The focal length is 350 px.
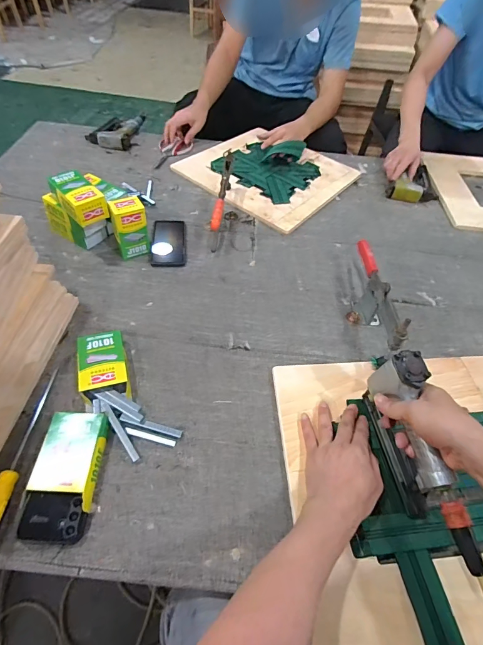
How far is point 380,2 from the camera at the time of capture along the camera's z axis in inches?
69.09

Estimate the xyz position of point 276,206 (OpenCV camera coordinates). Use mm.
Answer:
(94, -308, 946)

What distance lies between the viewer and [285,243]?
865 mm

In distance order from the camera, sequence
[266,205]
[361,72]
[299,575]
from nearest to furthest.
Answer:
[299,575] → [266,205] → [361,72]

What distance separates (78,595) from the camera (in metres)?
0.826

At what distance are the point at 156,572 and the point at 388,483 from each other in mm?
338

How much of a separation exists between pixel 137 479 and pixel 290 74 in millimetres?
1440

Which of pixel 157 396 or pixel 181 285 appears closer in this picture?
pixel 157 396

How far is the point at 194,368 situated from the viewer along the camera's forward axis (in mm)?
635

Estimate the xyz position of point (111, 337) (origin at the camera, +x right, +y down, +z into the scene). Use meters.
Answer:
(-0.229, 0.026, 0.624)

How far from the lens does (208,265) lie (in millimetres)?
811

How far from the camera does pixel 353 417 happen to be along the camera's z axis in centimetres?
55.7

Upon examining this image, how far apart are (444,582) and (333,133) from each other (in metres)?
1.265

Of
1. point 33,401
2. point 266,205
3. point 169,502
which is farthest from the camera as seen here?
point 266,205

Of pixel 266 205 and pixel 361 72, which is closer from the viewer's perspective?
pixel 266 205

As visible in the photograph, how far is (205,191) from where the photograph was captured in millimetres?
994

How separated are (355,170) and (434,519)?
0.950 m

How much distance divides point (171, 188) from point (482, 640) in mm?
1047

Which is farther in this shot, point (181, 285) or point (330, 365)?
point (181, 285)

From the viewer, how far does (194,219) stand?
0.909 meters

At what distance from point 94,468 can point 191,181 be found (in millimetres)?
791

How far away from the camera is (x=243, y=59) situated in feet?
4.468

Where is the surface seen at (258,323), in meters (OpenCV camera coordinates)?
(0.034, 0.002, 0.707)
